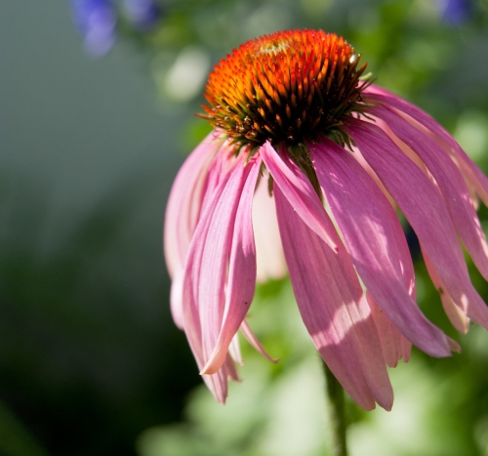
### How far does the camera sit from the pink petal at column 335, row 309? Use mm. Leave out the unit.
166

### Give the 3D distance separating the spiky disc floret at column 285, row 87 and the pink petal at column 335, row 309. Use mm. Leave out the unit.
54

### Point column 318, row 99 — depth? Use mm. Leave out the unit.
193

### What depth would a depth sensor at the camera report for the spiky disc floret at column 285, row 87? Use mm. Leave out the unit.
195

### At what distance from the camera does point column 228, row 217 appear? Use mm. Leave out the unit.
176

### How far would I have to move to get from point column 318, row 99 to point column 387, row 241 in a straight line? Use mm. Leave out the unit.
43

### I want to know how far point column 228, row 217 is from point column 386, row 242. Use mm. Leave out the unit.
31

